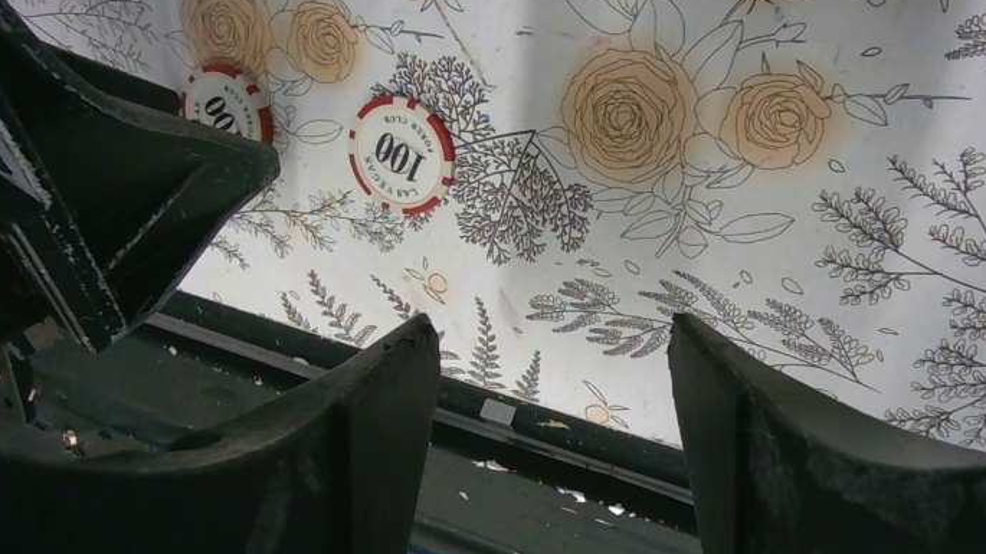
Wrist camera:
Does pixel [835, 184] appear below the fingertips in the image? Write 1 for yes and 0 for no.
0
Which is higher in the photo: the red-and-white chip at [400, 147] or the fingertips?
the red-and-white chip at [400, 147]
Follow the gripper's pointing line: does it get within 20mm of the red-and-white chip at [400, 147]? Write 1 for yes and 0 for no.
0
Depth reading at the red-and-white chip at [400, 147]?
209mm
